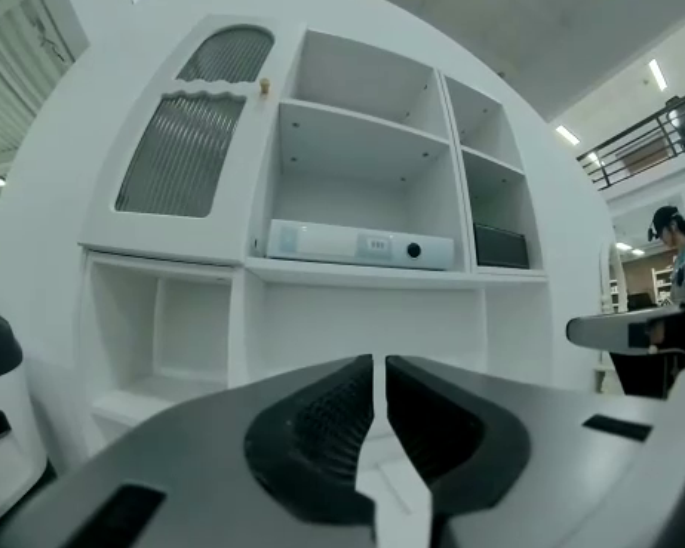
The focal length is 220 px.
Prompt: What distance is the white box near (359, 245) from the camera at?
Response: ~14.0 in

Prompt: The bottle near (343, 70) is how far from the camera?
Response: The camera can't see the bottle from here.

